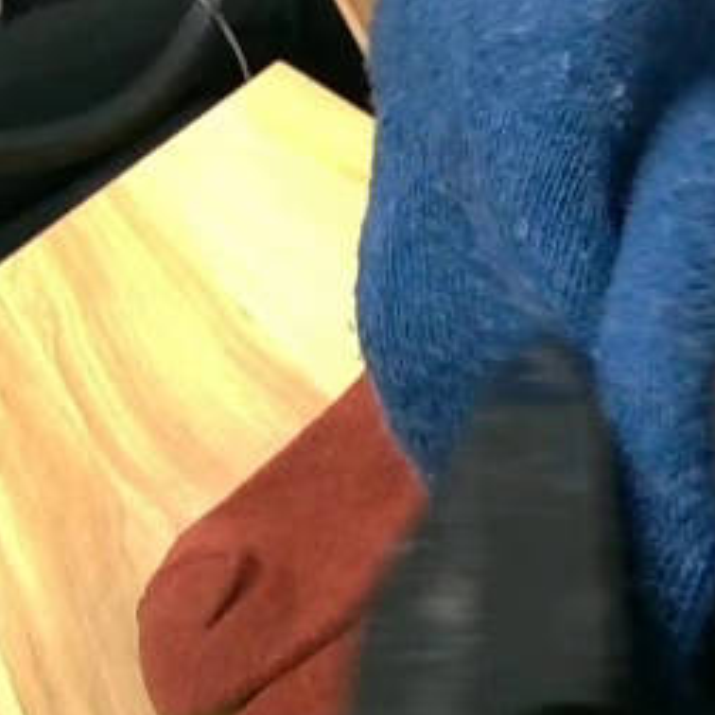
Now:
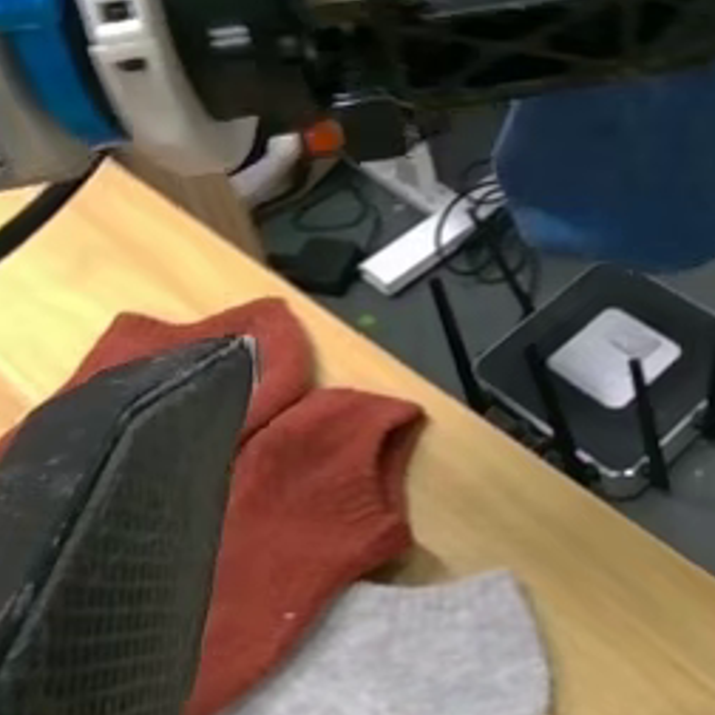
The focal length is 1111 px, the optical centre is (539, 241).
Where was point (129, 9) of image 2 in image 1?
moved
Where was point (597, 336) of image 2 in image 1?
out of view
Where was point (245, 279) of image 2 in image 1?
hidden
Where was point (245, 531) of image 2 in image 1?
hidden
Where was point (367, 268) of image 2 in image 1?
hidden
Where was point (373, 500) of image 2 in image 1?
out of view
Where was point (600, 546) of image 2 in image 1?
out of view
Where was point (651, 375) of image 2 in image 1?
out of view
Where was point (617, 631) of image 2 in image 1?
out of view
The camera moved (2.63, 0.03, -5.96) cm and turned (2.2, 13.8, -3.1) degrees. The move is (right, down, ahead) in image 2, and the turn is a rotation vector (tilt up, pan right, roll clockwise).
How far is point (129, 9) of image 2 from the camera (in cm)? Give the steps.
Match in image 1: it moved, so can't triangulate
Depth by eye ≈ 18.6 cm
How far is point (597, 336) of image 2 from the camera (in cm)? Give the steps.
Match in image 1: out of view, so can't triangulate
Depth by eye ≈ 119.3 cm
